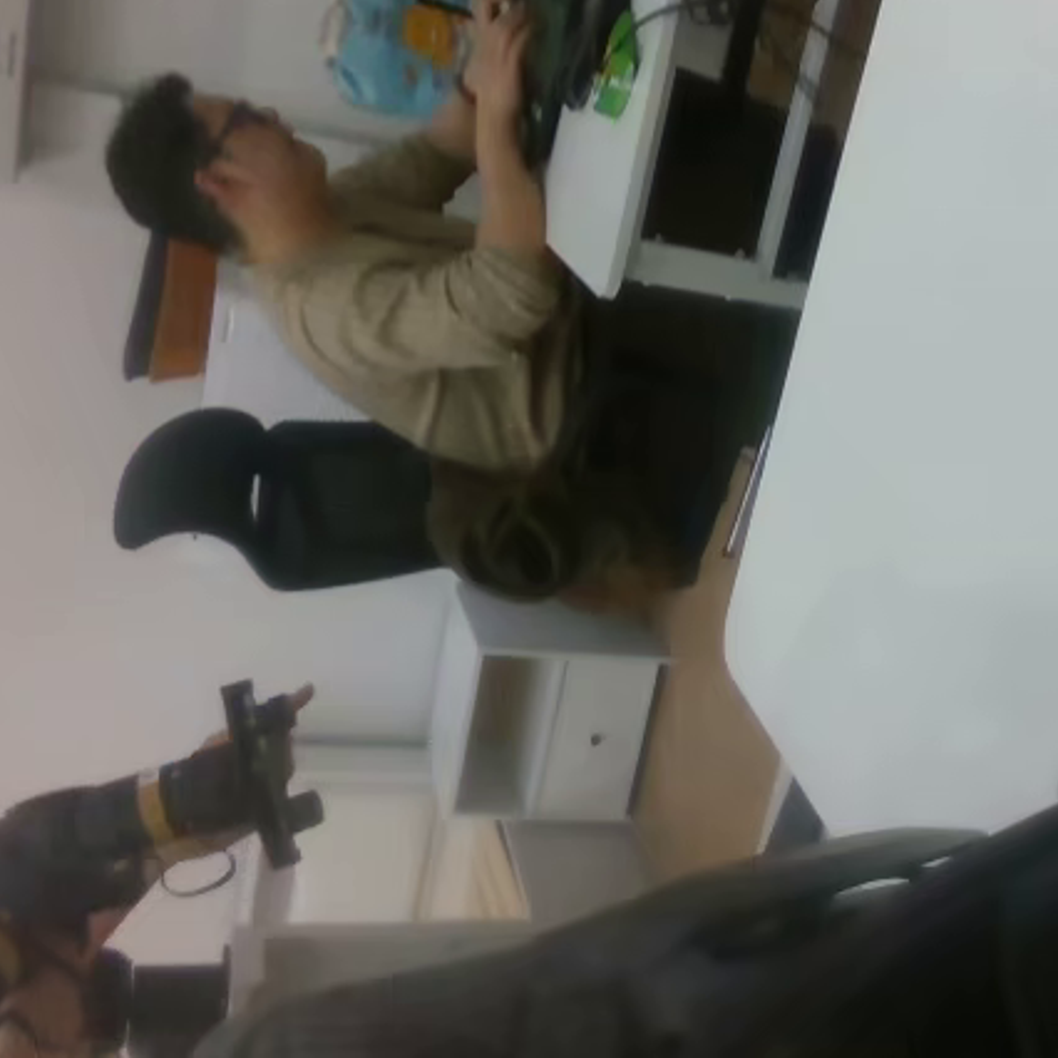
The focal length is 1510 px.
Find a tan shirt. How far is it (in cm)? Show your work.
Pixel: (443, 336)
Edges: (343, 224), (556, 436)
Size in the image = sqrt((556 - 343)**2 + (436 - 224)**2) = 301 px
True size ~ 37.0 cm
Depth = focal length * true size / size in the image = 1510 * 37.0 / 301 = 185.6 cm
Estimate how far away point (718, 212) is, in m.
1.686
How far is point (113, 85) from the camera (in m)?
2.404
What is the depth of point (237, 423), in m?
2.177
